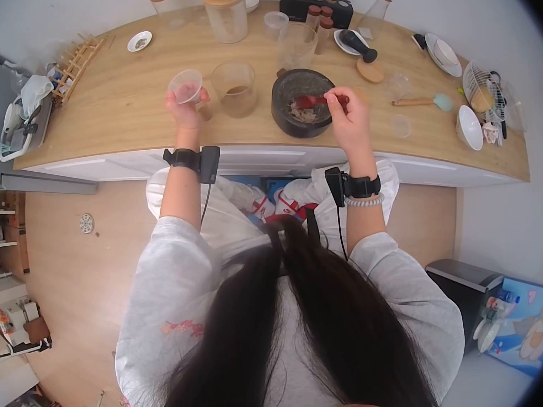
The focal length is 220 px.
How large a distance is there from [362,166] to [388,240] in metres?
0.143

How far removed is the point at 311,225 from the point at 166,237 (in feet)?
1.026

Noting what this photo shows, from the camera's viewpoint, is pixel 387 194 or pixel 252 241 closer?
pixel 252 241

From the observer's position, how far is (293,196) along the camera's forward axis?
812 mm

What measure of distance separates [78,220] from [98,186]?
354mm

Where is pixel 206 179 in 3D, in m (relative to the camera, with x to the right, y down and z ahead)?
(-0.117, -0.043, 0.383)

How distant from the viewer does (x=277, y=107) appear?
0.398 metres

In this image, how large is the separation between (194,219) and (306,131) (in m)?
0.292

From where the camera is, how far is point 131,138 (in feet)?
1.530

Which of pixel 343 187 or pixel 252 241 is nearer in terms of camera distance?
pixel 343 187

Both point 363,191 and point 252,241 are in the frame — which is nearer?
point 363,191

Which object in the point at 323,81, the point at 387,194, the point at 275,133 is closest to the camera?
the point at 323,81

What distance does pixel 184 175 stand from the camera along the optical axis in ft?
1.209

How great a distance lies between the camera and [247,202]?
0.762 meters

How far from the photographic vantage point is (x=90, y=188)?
1.188 meters

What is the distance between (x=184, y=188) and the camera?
365 mm

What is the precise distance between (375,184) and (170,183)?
35.8 cm

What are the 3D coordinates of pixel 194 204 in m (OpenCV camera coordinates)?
(-0.140, 0.002, 0.386)

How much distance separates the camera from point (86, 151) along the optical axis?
462 millimetres

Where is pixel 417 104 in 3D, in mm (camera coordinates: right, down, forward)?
(453, -294, 507)

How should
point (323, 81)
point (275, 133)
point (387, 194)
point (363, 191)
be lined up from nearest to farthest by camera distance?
point (363, 191)
point (323, 81)
point (275, 133)
point (387, 194)

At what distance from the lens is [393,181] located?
1.823 ft

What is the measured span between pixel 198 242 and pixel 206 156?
0.515 ft
